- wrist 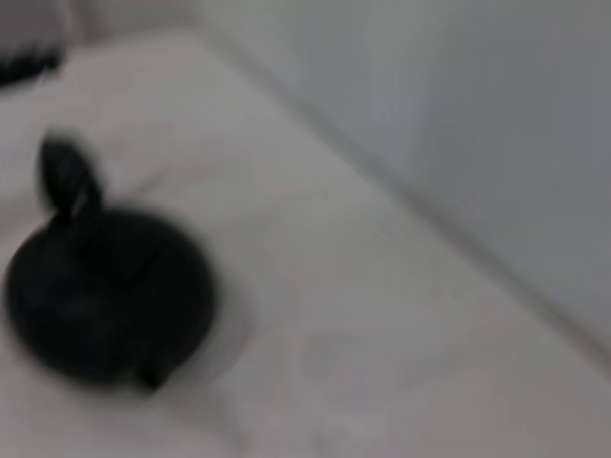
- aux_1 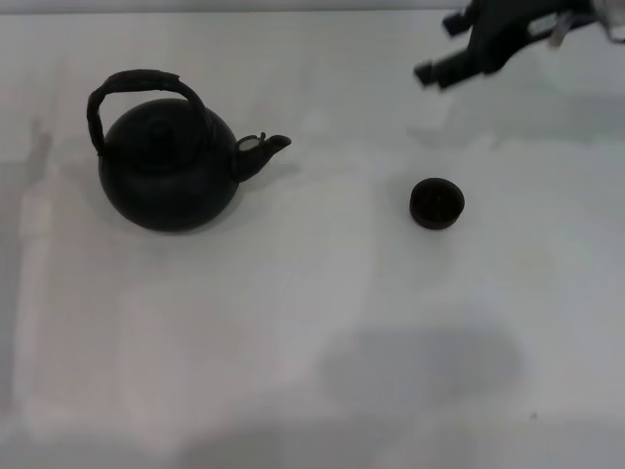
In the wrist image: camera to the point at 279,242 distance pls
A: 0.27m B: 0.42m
B

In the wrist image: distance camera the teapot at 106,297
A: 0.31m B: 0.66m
A

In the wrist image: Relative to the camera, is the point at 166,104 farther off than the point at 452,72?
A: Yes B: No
A

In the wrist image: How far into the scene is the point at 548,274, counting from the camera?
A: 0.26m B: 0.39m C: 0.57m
B

